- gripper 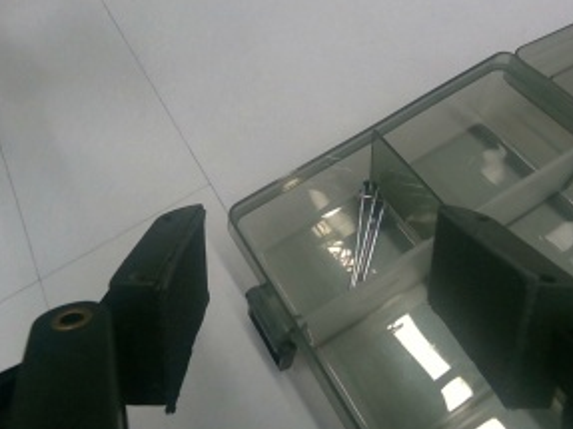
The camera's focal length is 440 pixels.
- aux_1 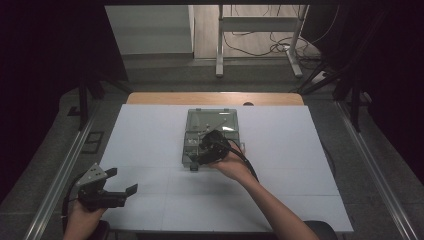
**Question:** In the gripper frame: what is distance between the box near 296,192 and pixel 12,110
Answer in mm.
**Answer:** 201

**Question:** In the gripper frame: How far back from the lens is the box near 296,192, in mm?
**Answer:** 167

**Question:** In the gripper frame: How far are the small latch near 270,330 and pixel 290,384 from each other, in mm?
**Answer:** 32

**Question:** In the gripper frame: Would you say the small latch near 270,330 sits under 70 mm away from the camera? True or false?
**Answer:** false

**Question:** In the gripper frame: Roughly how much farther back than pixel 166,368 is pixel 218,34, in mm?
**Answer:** 194

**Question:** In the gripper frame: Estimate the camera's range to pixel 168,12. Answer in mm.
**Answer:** 282

